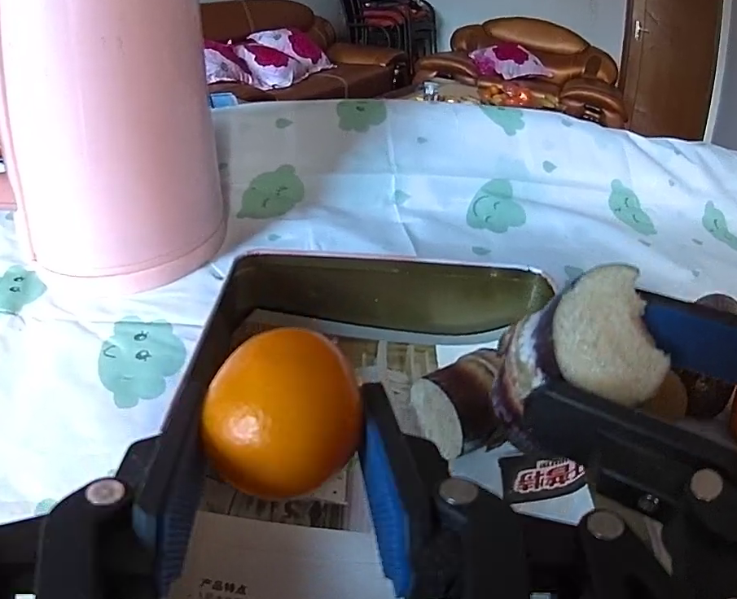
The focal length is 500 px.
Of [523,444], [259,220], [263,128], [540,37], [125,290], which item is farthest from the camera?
[540,37]

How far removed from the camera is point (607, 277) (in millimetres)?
117

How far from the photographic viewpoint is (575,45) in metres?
3.25

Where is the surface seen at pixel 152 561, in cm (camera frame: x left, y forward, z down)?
(3.1, 6.4, 4.1)

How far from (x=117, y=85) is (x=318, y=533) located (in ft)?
0.74

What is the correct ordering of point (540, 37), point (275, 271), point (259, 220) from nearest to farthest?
point (275, 271) < point (259, 220) < point (540, 37)

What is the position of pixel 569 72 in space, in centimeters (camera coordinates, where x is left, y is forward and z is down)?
(-155.7, 321.2, -162.9)

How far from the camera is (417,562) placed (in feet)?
0.23

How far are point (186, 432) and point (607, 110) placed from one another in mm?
3528

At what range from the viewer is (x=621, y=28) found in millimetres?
3332

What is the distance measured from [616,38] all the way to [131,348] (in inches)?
175.37

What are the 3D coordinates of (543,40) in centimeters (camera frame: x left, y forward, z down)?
(-142.5, 329.4, -193.2)

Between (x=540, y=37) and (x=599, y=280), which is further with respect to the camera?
(x=540, y=37)

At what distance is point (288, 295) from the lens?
0.24 metres

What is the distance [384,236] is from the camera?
33.4cm

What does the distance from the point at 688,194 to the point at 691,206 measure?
12mm

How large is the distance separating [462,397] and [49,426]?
171 mm

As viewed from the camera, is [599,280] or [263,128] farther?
[263,128]

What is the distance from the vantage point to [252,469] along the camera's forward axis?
0.308 feet

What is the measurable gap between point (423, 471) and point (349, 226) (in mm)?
266

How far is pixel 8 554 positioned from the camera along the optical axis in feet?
0.18

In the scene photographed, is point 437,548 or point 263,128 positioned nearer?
point 437,548

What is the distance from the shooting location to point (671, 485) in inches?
3.14
